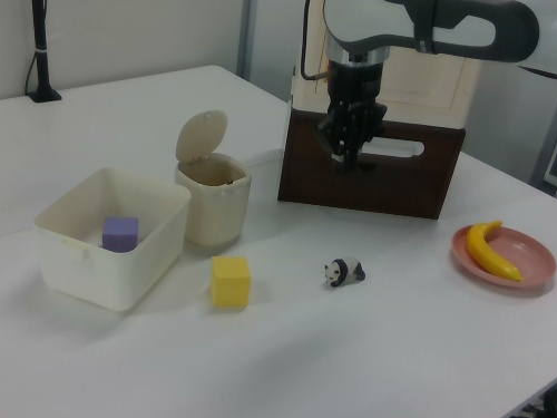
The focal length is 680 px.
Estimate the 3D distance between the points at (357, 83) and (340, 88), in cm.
2.5
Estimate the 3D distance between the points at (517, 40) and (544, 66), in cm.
4.1
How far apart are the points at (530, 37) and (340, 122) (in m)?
0.354
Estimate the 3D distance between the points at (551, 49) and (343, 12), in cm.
22.4
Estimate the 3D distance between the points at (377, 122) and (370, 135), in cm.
2.2
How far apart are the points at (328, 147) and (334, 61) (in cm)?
12.4
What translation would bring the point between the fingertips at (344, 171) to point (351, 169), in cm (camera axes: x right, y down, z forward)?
1.0, -0.2, 0.0
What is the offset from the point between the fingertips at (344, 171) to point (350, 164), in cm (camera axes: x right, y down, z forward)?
0.8, -1.0, -0.2
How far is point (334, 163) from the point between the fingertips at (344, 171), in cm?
2.8
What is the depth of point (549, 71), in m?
0.669
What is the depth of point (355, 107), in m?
0.973
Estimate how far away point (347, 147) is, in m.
1.001
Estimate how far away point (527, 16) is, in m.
0.633
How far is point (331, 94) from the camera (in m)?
0.958
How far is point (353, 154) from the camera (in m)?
1.028
